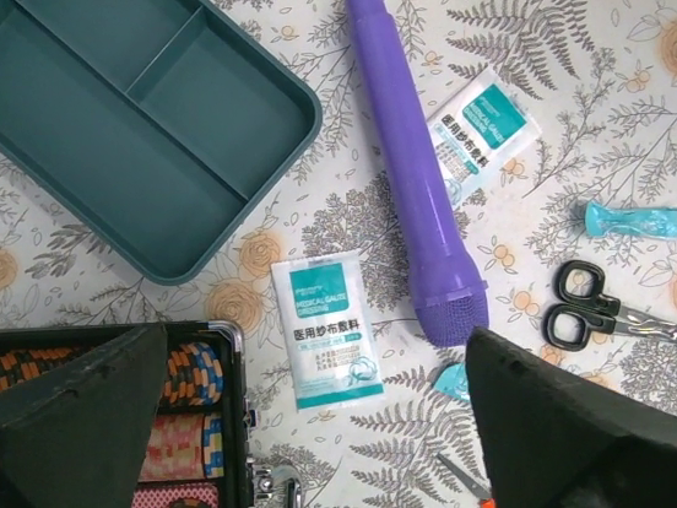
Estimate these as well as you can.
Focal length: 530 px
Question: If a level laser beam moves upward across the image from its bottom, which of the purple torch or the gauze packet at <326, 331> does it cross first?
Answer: The gauze packet

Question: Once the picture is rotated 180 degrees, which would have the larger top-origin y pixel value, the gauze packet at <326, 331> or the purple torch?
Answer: The purple torch

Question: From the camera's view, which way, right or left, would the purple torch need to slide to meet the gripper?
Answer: Left

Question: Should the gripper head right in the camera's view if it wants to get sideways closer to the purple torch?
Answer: Yes

